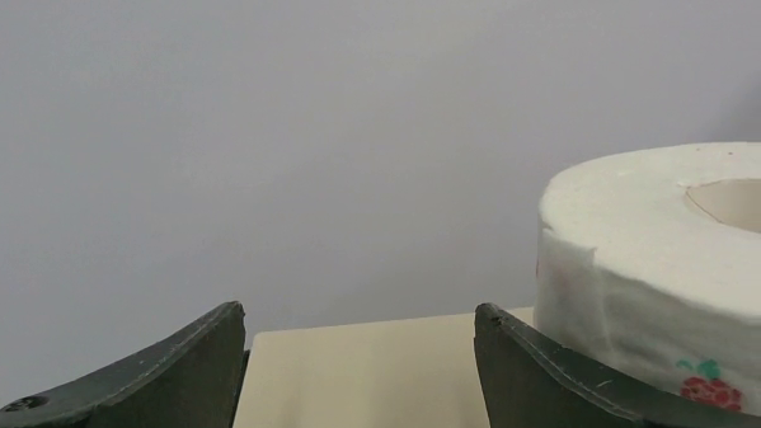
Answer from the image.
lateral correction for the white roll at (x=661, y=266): right
